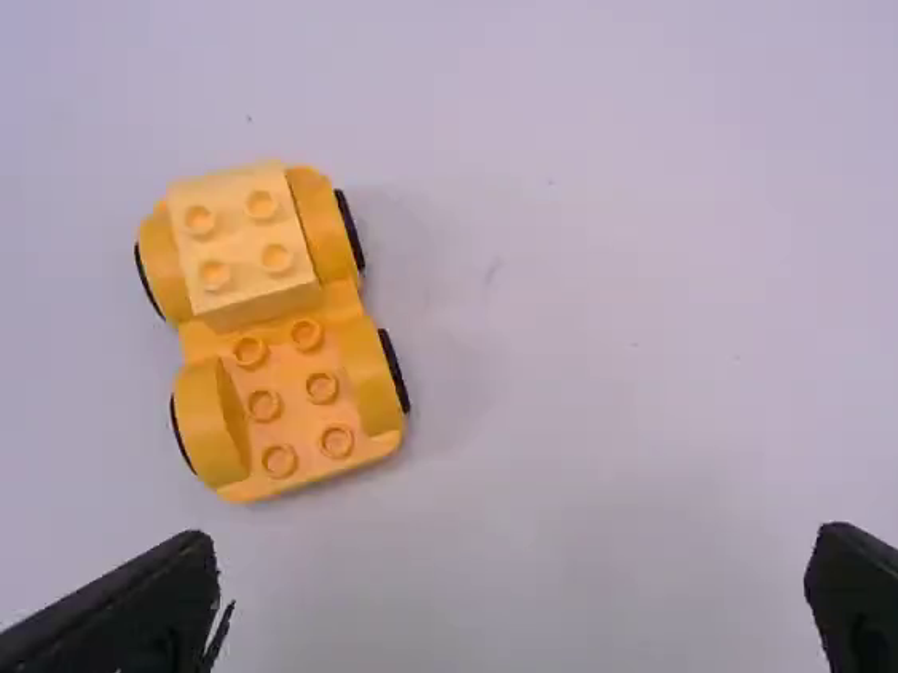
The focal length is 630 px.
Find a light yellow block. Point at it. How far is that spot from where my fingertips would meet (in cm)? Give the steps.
Where the fingertips would meet: at (516, 565), depth ≈ 9.5 cm
Light yellow block: at (243, 249), depth ≈ 16.6 cm
Ahead = object depth - fingertip depth = 16.6 - 9.5 = 7.1 cm
Right of the fingertips ≈ -7.2 cm
Down from the fingertips ≈ -5.8 cm
Straight-line distance = sqrt(ahead^2 + right^2 + down^2) = sqrt(7.1^2 + (-7.2)^2 + (-5.8)^2) = 11.7 cm
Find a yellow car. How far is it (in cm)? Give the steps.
Position in the image: (289, 399)
Edges: (215, 173), (312, 481)
Apparent size = sqrt((312 - 215)^2 + (481 - 173)^2) = 323 px
Physical size ≈ 8.8 cm
Depth = focal length * physical size / apparent size = 630 * 8.8 / 323 = 17.2 cm
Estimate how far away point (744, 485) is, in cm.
20.4
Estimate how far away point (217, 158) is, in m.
0.213
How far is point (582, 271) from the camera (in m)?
0.219
